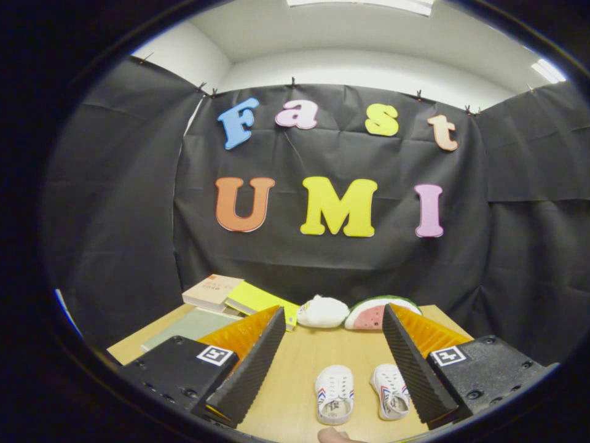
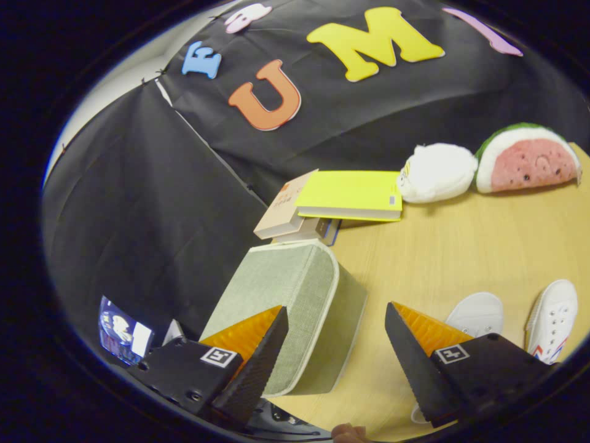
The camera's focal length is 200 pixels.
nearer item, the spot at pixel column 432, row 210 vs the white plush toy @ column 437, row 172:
the white plush toy @ column 437, row 172
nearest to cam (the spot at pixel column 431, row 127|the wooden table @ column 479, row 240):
the wooden table @ column 479, row 240
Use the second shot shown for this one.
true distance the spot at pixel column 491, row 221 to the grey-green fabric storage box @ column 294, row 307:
0.381 m
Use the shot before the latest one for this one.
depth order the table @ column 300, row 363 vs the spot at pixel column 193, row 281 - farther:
the spot at pixel column 193, row 281
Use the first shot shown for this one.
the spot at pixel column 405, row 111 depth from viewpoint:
0.827 m
